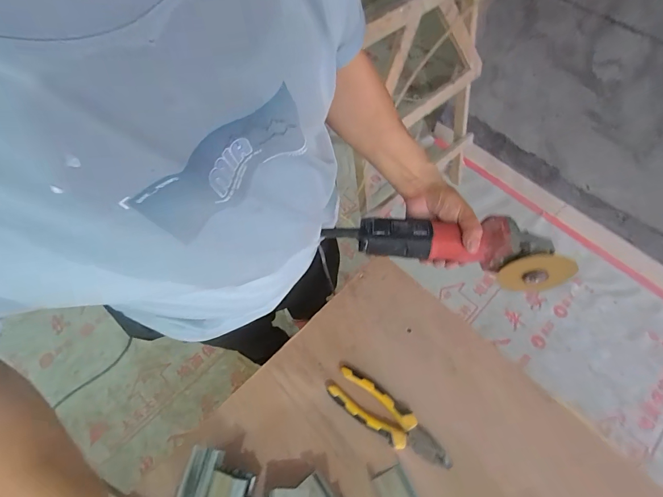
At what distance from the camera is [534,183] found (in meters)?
1.456

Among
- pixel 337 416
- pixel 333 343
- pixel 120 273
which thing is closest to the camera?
pixel 120 273

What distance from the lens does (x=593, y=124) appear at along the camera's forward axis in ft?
3.825

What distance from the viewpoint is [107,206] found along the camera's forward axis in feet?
0.665

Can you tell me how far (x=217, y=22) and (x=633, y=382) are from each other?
5.594 ft

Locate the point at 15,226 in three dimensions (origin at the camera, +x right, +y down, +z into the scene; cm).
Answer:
(-17.2, -1.2, 18.0)

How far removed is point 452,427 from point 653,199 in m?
1.266

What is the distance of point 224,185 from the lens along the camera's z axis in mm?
248

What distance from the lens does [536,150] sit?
1386mm

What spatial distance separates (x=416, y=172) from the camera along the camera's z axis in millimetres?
465

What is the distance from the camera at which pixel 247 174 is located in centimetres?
27.2

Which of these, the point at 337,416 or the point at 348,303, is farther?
the point at 348,303

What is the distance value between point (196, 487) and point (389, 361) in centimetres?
31.8

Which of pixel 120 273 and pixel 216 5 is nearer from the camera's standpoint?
pixel 216 5

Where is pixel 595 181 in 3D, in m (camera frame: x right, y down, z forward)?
(1.023, -0.259, 1.279)

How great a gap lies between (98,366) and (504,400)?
141.9 centimetres

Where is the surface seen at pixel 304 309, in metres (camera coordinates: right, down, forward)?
(-0.097, 0.219, 1.191)

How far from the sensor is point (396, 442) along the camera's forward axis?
0.467 m

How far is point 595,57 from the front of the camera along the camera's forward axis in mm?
1012

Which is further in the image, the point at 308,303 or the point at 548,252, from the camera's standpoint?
the point at 308,303

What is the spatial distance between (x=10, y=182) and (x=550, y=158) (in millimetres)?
1640

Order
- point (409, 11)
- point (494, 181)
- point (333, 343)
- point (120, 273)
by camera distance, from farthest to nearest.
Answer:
1. point (494, 181)
2. point (409, 11)
3. point (333, 343)
4. point (120, 273)

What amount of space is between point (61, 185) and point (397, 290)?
49.5 centimetres
